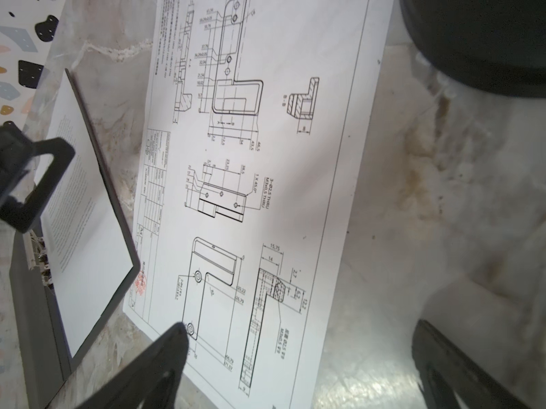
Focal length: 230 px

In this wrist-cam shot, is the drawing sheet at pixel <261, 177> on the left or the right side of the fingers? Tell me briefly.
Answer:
Easy: left.
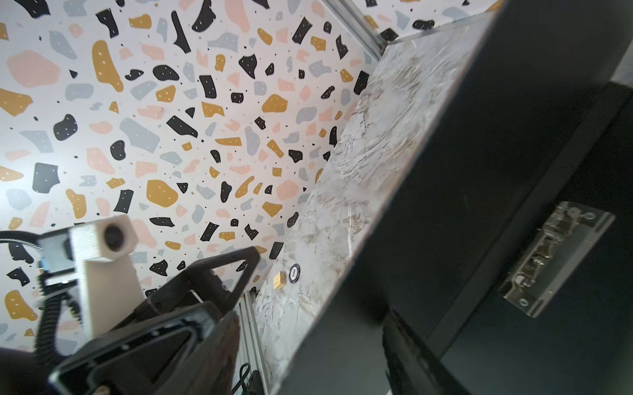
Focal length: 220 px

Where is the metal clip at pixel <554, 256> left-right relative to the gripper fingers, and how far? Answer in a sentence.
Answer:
I'd say 21.0 cm to the right.
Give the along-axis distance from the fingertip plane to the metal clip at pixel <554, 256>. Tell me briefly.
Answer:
Roughly 8.3 cm.
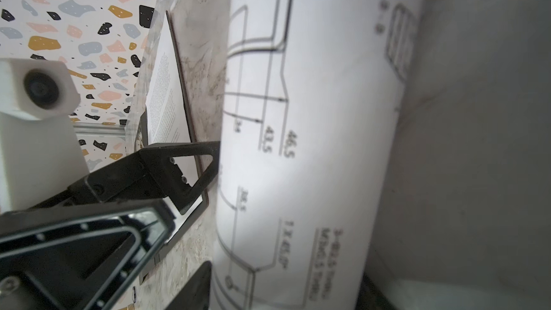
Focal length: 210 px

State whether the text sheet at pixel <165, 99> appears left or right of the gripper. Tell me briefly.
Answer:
Left!
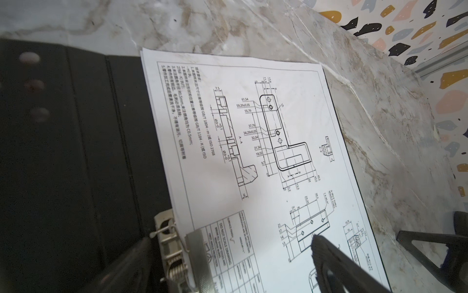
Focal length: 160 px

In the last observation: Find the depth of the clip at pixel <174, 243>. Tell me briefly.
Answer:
Looks like 10.1 cm.
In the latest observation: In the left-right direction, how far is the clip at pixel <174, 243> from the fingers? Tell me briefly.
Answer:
3.3 cm to the left, approximately.
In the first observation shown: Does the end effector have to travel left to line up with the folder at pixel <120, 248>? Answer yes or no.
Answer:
Yes.
